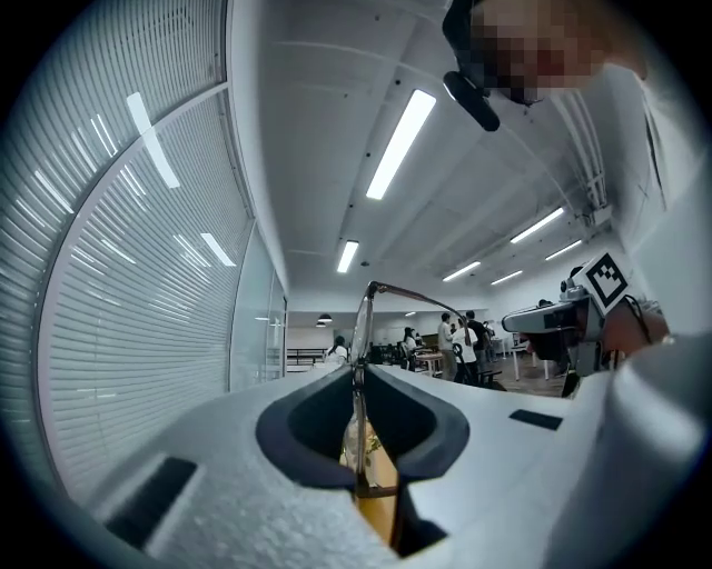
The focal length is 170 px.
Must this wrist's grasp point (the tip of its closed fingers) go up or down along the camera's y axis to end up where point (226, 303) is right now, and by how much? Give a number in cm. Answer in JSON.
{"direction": "down", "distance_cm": 7.8}

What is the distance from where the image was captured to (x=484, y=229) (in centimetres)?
345.8

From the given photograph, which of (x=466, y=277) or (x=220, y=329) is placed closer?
(x=220, y=329)

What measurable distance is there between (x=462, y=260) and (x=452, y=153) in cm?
370.2

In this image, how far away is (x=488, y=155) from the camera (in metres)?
1.811

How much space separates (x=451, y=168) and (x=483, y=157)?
571 millimetres

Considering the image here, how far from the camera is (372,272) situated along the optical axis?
16.570 feet

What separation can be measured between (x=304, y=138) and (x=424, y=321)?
211.48 inches

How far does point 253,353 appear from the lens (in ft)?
4.839

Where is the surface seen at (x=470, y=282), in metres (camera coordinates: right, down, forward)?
(4.153, -0.052, 5.395)

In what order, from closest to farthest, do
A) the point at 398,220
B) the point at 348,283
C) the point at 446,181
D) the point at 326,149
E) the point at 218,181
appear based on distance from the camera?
the point at 218,181 → the point at 326,149 → the point at 446,181 → the point at 398,220 → the point at 348,283

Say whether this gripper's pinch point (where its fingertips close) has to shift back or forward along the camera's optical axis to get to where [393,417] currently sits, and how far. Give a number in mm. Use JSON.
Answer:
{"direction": "back", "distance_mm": 37}

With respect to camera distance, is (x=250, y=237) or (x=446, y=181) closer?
(x=250, y=237)

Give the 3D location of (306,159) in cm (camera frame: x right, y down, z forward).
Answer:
(-68.1, -174.6, 197.6)

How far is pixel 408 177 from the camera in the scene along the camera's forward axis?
7.930ft

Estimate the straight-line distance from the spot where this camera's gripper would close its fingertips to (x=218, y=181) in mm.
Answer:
1139

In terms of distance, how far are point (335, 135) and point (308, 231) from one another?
81.24 inches

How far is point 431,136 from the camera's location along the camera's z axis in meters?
1.737

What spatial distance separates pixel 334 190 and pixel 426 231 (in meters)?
2.362

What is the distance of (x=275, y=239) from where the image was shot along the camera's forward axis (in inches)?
89.19

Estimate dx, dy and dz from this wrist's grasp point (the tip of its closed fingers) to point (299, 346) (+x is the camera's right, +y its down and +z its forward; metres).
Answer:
(-1.882, 2.046, 5.216)

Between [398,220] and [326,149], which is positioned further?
[398,220]

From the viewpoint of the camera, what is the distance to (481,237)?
373.1 centimetres

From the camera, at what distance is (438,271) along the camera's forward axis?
17.559 feet

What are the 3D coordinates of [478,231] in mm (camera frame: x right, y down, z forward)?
(3094, -1321, 3551)

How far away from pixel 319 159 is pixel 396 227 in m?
2.198

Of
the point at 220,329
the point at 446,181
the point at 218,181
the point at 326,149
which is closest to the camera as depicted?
the point at 218,181
